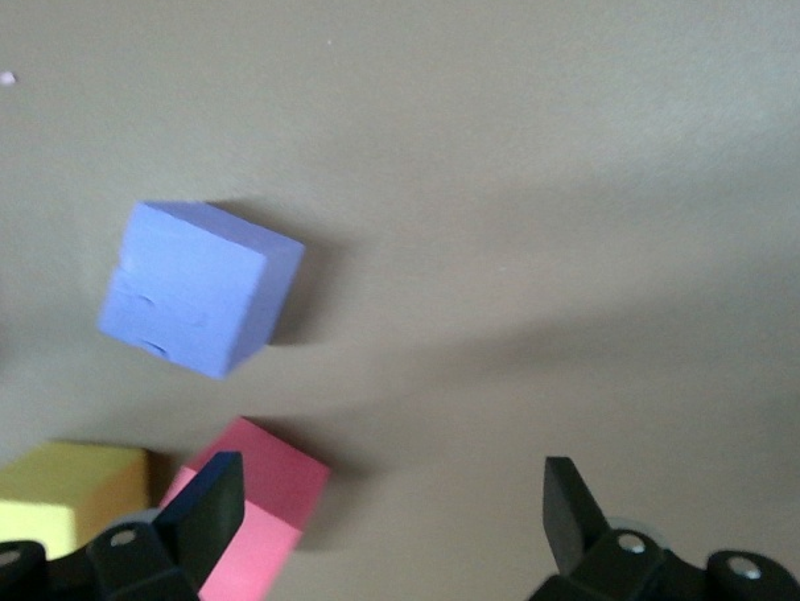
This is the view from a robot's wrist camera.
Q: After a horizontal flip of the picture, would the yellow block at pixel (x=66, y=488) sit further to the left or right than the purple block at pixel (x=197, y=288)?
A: right
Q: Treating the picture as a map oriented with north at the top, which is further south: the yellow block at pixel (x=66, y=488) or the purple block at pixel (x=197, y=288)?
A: the yellow block
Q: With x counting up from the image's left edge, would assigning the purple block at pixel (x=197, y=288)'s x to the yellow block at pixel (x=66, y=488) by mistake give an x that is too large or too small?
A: too large
